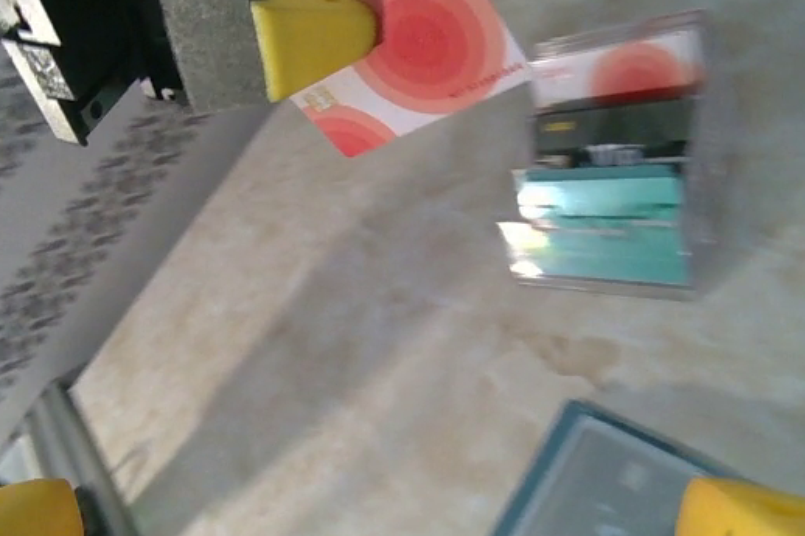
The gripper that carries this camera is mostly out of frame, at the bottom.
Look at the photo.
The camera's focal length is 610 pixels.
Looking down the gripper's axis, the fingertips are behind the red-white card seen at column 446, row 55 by 0.13m.
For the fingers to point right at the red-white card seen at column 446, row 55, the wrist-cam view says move up.
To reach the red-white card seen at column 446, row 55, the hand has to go right.
